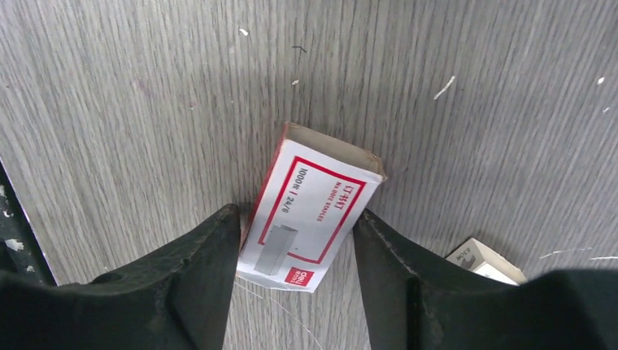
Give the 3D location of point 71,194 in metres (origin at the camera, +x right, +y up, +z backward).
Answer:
(-0.105, -0.009, -0.152)

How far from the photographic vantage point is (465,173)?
138 mm

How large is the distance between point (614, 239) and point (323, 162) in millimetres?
134

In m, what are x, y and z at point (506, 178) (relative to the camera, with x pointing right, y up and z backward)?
(0.077, -0.001, -0.138)

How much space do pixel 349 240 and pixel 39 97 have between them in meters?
0.136

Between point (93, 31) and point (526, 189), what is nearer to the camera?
point (93, 31)

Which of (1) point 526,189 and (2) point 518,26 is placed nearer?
(2) point 518,26

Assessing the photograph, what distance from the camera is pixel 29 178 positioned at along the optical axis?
0.148 m

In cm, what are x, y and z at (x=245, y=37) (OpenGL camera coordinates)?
(-2.1, 4.6, -11.5)

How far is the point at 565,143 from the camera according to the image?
5.11 inches

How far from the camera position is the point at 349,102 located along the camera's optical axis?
12.5 cm

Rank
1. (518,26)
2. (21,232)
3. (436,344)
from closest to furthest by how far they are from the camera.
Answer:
(436,344), (518,26), (21,232)

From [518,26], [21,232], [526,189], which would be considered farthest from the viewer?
[21,232]

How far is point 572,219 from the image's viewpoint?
147mm

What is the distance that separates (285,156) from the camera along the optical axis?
0.383 ft

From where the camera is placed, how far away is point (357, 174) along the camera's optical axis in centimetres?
11.9

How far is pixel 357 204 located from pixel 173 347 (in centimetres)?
7.4

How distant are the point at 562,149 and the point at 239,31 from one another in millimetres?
124

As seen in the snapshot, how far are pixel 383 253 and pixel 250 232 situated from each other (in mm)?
58

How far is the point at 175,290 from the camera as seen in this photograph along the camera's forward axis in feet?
0.245

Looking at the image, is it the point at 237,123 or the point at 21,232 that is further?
the point at 21,232

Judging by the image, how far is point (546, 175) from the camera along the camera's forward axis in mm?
137

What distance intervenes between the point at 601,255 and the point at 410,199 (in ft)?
0.299
